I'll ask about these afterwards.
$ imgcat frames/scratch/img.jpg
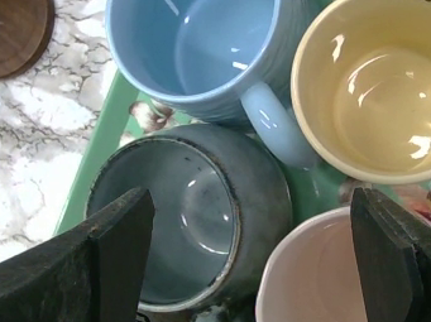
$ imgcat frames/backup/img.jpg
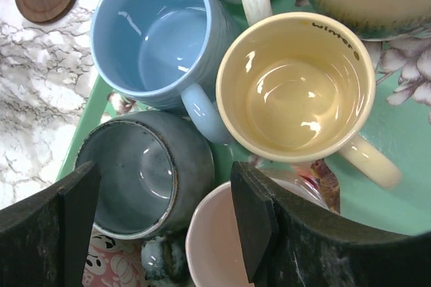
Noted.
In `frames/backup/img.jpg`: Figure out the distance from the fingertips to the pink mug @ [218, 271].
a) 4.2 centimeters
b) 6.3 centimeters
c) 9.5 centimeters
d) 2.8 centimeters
c
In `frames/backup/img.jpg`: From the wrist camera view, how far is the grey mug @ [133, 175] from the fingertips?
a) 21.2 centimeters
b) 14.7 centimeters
b
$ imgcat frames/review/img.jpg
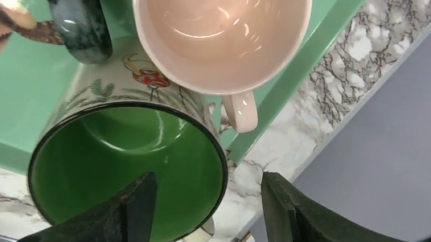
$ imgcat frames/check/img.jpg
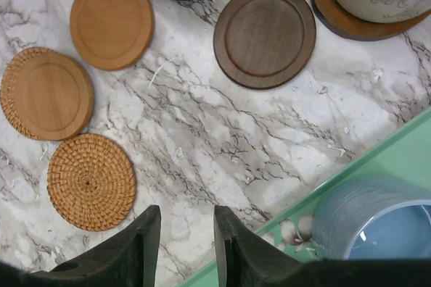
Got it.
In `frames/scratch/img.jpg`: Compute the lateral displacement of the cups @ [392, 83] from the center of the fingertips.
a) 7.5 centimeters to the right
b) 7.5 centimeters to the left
a
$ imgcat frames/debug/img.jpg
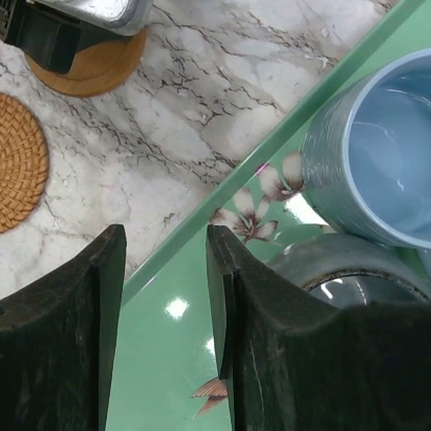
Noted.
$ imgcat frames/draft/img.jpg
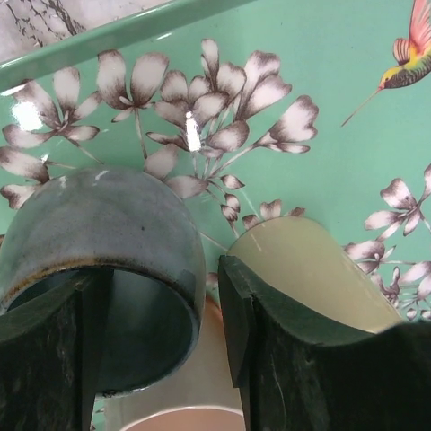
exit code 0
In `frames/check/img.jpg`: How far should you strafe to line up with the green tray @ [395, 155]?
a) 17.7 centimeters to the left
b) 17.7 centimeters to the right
b
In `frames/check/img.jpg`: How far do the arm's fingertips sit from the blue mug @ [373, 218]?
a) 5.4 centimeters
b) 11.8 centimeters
b
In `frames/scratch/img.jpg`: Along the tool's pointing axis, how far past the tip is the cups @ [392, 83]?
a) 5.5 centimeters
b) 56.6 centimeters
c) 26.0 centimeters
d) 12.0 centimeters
d
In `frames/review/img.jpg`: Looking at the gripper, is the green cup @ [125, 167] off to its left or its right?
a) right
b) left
b
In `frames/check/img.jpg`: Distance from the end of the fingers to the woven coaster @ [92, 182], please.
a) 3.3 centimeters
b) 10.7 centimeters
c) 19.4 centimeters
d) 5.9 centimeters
c
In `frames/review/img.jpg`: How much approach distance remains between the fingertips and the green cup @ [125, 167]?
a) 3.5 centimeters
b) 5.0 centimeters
b
